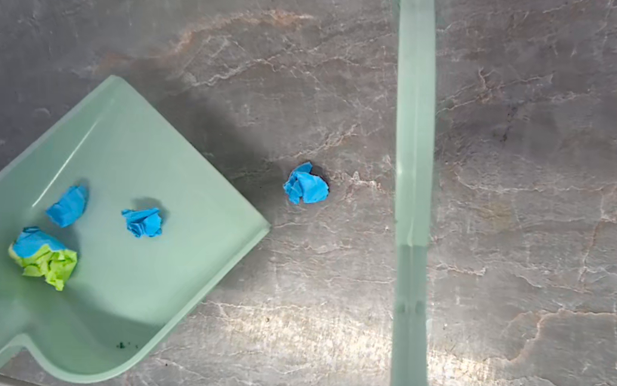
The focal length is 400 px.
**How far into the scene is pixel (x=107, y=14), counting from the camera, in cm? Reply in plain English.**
From where the picture was taken, pixel (x=107, y=14) is about 35.4 centimeters away.

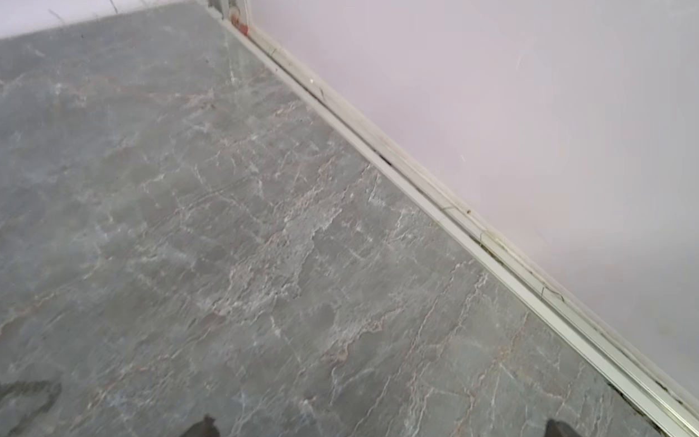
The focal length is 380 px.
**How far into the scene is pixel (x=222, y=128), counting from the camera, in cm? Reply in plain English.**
From where the picture was taken, pixel (x=222, y=128) is about 29.2 centimeters away.

